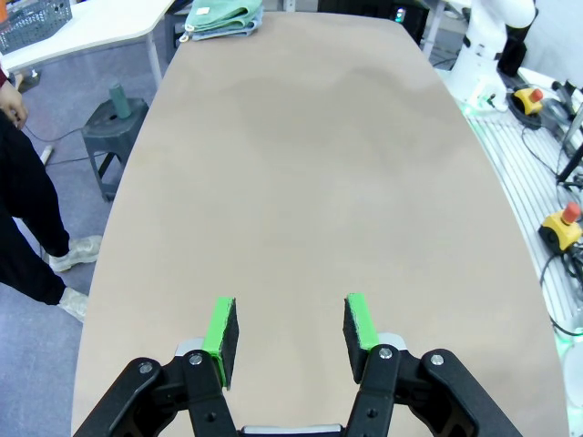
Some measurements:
Between the surface at (95, 101) and the surface at (305, 127), how far is it, in cm?
About 218.5 centimetres
what is distance of the surface at (305, 127) to the camera
In cm, please.
About 51.5 centimetres
Tell me the distance from the viewpoint to the surface at (225, 222). In cm, please.
About 40.8 centimetres
Find the depth of the surface at (337, 307). In cm, please.
About 35.2 centimetres
Give me the range from the camera to the surface at (151, 43). In cm, please.
About 98.6 centimetres
Work out how far the surface at (95, 101) is from the camera's viewpoint. In cm, please.
About 198.9 centimetres
